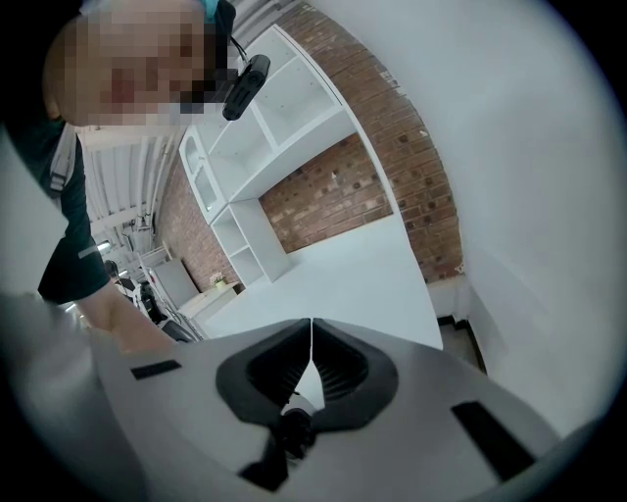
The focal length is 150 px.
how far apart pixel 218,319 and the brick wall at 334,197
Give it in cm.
around 89.7 centimetres
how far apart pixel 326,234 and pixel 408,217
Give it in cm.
around 47.1 centimetres
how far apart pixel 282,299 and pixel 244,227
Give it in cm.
around 45.0 centimetres
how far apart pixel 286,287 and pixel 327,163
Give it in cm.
around 67.5 centimetres
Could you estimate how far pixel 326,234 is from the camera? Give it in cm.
around 90.5 centimetres
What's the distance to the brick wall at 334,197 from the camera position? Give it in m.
around 0.797 metres
